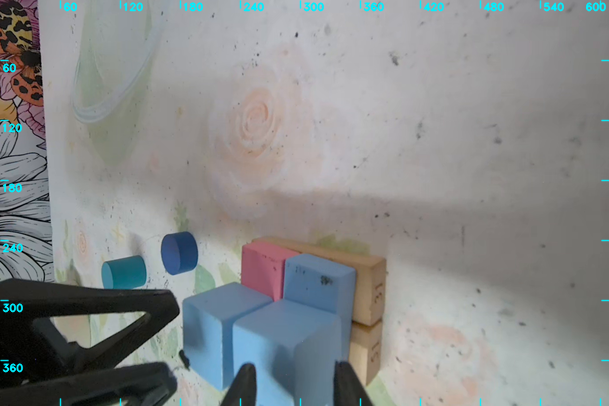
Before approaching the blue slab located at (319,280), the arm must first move 0.5in to the right and 0.3in up.
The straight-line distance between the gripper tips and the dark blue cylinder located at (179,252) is 6.1in.
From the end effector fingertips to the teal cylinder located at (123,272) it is 9.7in.
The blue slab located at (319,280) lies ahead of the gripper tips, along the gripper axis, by 1.4in.
